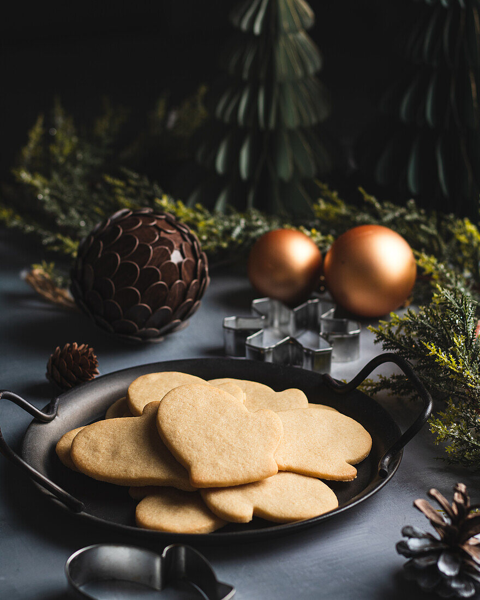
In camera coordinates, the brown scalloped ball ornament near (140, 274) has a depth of 667mm.
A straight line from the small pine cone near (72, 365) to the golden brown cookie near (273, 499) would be 196mm long.
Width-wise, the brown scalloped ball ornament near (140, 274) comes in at 99mm.
